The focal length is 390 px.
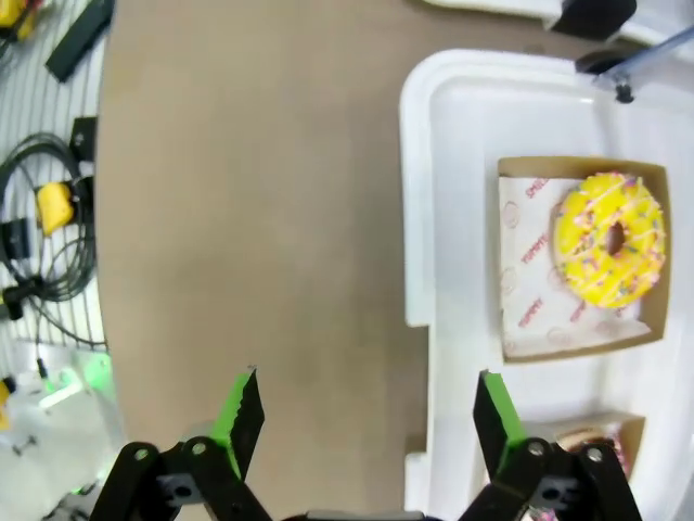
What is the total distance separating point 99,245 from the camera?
0.933 feet

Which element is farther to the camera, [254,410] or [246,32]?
[246,32]

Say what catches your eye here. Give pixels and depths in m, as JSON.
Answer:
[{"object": "bare table", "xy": [251, 194], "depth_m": 0.271}, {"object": "white tray", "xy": [418, 194], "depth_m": 0.237}, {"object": "yellow donut", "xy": [607, 240], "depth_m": 0.229}]

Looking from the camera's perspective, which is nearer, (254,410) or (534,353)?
(254,410)

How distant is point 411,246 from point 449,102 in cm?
10.0

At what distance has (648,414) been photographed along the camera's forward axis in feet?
0.861

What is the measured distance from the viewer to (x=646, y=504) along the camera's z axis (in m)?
0.274

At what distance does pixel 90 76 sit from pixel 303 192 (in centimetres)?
40.9

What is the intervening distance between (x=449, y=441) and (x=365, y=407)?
69 millimetres

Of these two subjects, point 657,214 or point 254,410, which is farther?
point 657,214

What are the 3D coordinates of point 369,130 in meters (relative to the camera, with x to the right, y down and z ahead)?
(0.015, -0.095, 0.259)

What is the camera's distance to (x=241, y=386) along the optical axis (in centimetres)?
12.5

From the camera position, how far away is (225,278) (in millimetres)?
281

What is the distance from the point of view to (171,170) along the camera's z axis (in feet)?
0.892

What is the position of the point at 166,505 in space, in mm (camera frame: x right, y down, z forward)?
(-52, 68, 90)

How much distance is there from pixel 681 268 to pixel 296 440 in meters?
0.353

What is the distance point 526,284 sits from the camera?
256 millimetres

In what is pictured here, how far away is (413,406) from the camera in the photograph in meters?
0.284
